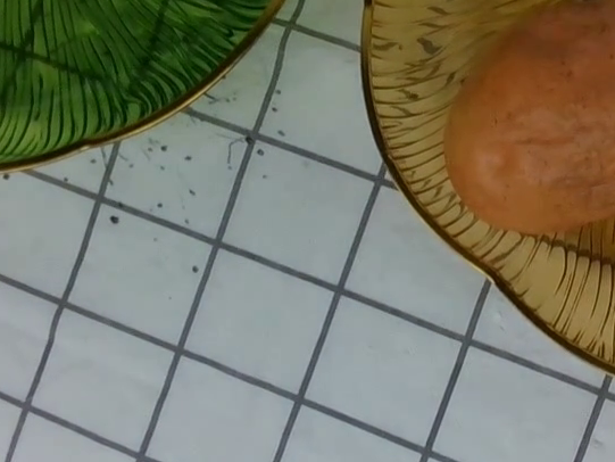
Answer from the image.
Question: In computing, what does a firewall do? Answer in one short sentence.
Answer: A firewall monitors network traffic and blocks connections that break its security rules.

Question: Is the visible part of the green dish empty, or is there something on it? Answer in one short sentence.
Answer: The visible part of the green dish is empty.

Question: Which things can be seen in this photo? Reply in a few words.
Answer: Two ribbed plates, an orange-brown rounded object, dark crumbs, checked surface

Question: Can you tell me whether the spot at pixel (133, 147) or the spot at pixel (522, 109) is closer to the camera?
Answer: the spot at pixel (522, 109)

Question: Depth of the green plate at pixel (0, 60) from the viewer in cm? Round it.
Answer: 41 centimeters

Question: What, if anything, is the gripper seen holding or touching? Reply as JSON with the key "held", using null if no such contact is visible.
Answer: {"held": null}

